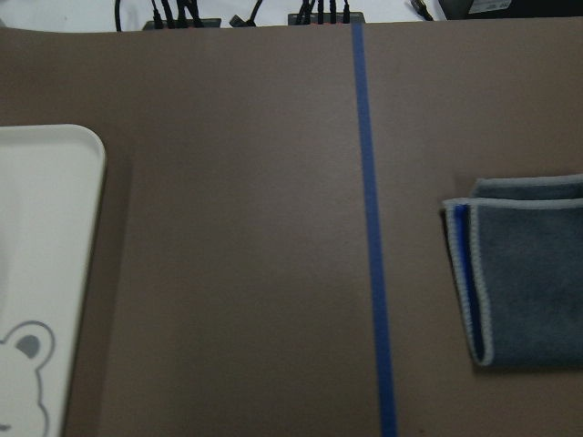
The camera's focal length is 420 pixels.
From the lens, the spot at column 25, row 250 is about 31.2 centimetres away.
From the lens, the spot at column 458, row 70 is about 37.2 centimetres away.
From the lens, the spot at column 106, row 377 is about 27.9 centimetres away.
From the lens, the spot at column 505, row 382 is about 27.6 centimetres away.
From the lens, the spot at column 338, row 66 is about 37.5 centimetres away.
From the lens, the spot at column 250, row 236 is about 31.6 centimetres away.
